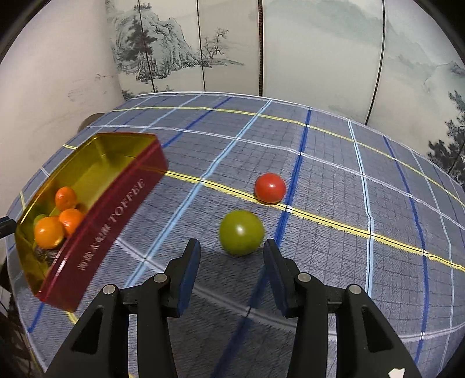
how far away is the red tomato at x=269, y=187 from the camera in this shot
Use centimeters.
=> 17.0cm
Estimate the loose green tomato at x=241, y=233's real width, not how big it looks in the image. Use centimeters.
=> 3.7cm
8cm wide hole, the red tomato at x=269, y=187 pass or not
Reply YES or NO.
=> YES
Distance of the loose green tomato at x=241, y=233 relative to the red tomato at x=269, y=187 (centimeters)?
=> 6.0cm
